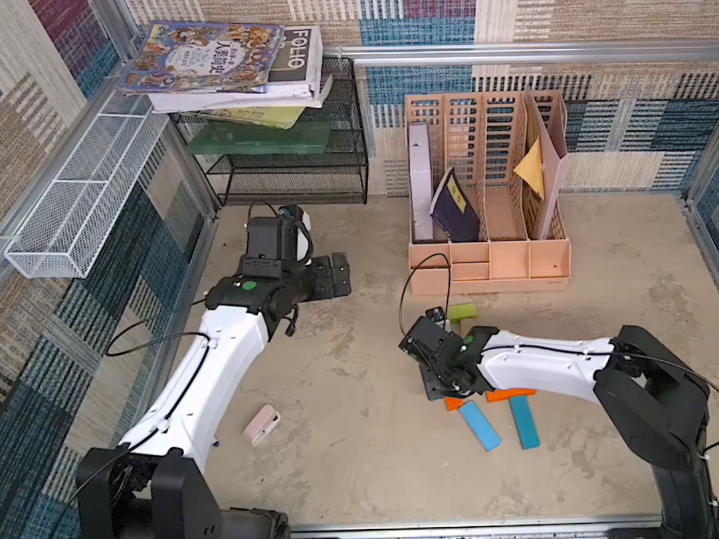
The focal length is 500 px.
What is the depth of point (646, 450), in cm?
52.0
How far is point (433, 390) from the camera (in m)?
0.831
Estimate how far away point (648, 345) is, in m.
0.534
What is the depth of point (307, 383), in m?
0.938
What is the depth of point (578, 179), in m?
1.249
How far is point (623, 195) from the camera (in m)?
1.260
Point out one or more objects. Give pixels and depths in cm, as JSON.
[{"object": "teal building block", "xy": [527, 432], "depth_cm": 87.6}, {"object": "white wire mesh basket", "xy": [67, 228], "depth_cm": 72.1}, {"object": "peach desk file organizer", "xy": [474, 185], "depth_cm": 123.8}, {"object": "colourful illustrated book", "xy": [188, 57], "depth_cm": 82.9}, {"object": "green folder on shelf", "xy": [234, 136], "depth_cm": 99.2}, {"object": "pink folder in organizer", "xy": [549, 110], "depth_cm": 108.9}]
